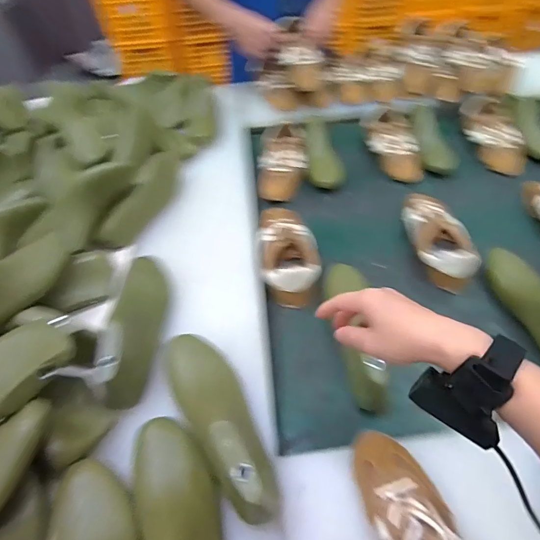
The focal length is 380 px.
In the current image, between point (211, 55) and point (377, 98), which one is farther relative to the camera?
point (211, 55)

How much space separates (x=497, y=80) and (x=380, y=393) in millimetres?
970

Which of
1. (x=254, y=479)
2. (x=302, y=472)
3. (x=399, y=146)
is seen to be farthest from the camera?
(x=399, y=146)

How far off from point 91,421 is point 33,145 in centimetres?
67.0

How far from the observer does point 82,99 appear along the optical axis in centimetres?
99.5

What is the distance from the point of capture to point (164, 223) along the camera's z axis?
2.582 ft

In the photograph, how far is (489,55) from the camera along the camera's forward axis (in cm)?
101.9

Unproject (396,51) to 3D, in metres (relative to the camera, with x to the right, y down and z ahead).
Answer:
(0.364, -0.631, 1.072)

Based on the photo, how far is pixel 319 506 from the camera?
0.44 m

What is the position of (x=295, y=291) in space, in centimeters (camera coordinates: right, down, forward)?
(4.4, 3.6, 65.7)

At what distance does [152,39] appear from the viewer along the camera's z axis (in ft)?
8.12

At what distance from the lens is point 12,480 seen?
1.326 feet

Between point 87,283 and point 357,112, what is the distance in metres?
0.76

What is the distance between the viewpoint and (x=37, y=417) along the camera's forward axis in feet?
1.42

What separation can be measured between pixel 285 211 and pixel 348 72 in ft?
1.89

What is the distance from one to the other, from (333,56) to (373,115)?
0.32 m

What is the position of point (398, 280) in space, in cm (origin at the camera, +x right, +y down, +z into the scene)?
(22.8, 1.8, 66.9)

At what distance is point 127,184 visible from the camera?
76.2 cm

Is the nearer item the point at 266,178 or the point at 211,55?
the point at 266,178

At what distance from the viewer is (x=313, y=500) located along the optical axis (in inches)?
17.55

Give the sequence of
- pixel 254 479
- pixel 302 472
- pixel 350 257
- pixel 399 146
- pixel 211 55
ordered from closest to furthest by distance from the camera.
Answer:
pixel 254 479 → pixel 302 472 → pixel 350 257 → pixel 399 146 → pixel 211 55

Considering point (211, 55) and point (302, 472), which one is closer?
point (302, 472)

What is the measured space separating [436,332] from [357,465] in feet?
0.76
